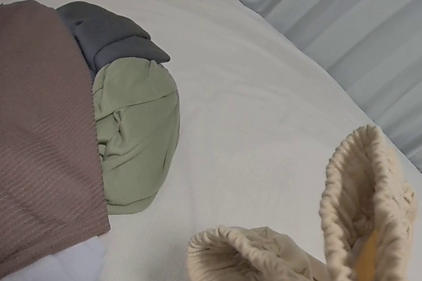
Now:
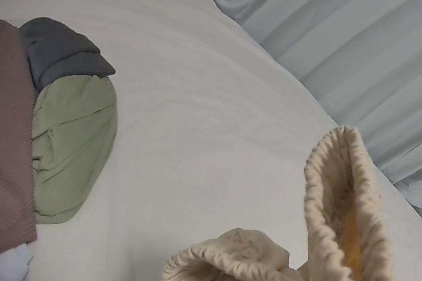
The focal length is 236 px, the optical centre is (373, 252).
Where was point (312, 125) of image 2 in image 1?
[347, 116]
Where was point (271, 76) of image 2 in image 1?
[302, 68]
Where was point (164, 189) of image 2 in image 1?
[238, 178]
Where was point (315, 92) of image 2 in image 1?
[342, 83]
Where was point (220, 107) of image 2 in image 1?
[270, 99]
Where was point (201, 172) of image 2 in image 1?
[268, 162]
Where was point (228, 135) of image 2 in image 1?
[283, 126]
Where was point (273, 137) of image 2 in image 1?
[319, 127]
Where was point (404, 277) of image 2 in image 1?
out of view
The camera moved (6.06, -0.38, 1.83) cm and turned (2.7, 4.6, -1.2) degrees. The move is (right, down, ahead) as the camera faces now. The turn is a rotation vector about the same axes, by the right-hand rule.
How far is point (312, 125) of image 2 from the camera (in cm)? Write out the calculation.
Same point in image 1: (347, 116)
Lens distortion: too large to triangulate
Depth by eye ≈ 68.2 cm
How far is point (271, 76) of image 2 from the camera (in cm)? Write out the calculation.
Same point in image 1: (302, 68)
Lens distortion: too large to triangulate
Depth by eye ≈ 60.4 cm
